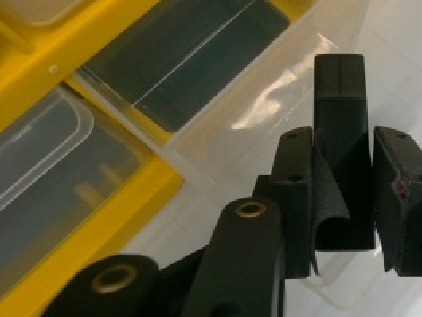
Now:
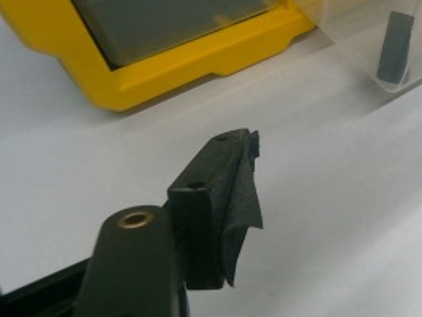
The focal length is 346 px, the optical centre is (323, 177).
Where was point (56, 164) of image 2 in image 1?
out of view
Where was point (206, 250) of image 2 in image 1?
on the gripper
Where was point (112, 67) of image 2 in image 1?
out of view
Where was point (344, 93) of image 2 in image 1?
hidden
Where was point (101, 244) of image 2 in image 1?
on the gripper
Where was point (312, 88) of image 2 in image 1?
hidden
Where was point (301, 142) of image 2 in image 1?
out of view
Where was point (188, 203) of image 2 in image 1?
on the gripper
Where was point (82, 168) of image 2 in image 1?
out of view
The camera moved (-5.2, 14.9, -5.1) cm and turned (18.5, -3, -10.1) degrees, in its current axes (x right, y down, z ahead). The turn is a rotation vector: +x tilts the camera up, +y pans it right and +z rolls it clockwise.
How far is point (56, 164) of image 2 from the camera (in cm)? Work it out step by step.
Match in image 1: out of view, so can't triangulate
Depth ≈ 18.4 cm
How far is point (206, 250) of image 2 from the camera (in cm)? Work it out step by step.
Match in image 1: it moves with the camera, so can't triangulate
Depth ≈ 8.0 cm
